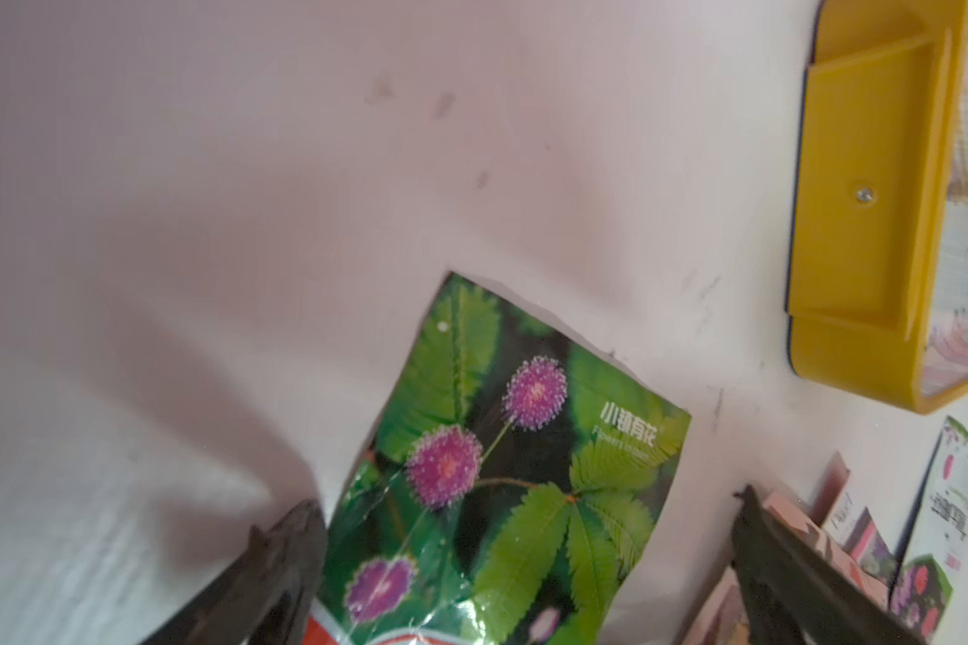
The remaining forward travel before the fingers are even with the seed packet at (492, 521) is 0.015 m.
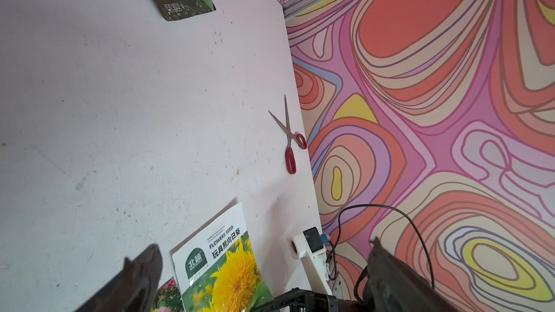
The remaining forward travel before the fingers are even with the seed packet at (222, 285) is 0.089 m.
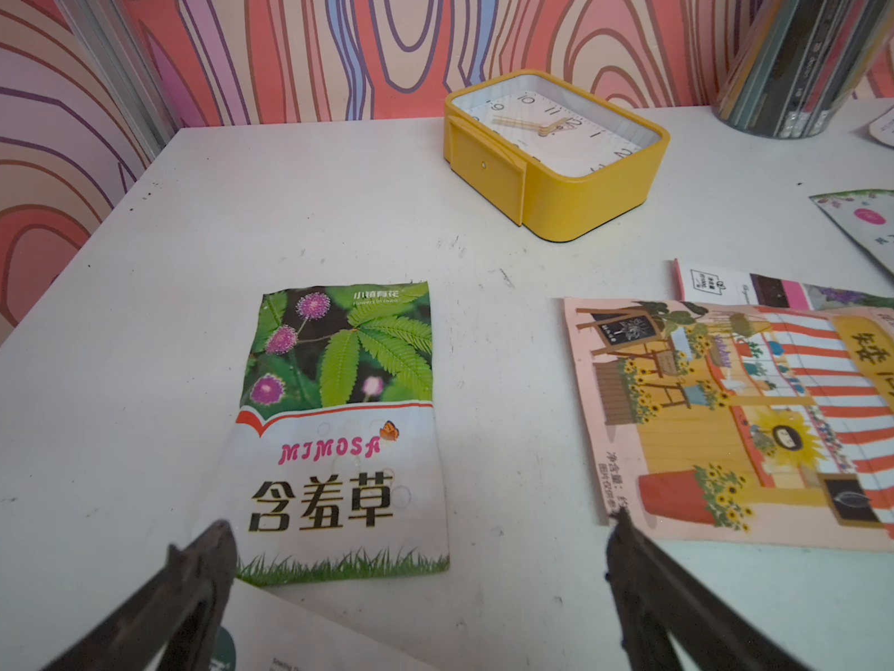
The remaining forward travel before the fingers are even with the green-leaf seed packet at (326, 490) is 0.054 m.
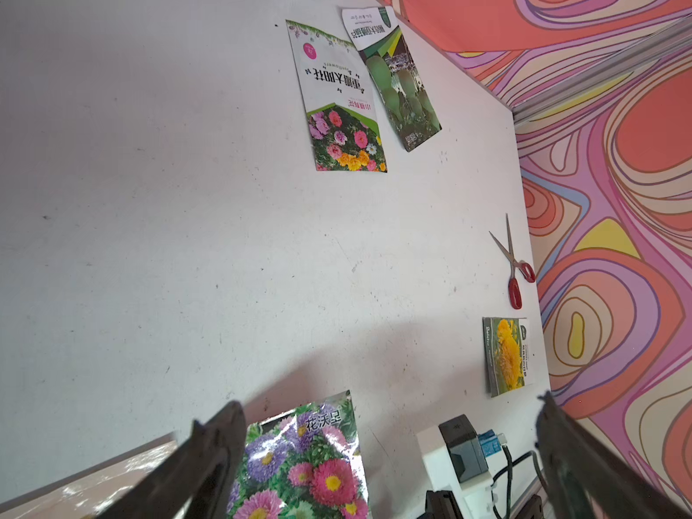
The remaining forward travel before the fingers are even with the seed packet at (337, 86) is 0.315 m.
